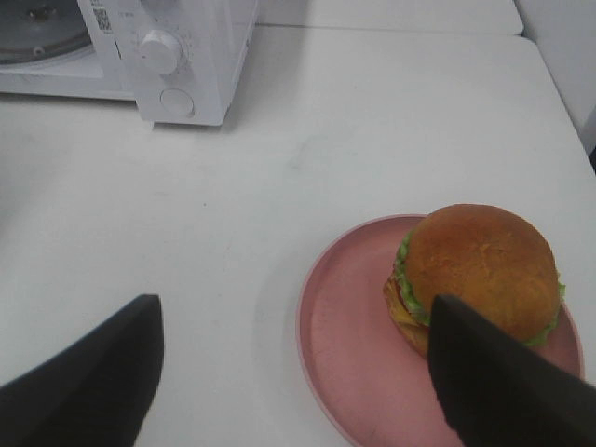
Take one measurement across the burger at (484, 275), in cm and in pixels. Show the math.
Physical size ≈ 12.6 cm
Endpoints: (385, 285), (557, 269)
Apparent size = √((557 − 385)² + (285 − 269)²) = 173 px
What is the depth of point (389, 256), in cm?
41.5
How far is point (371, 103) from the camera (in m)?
0.571
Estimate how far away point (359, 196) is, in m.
0.472
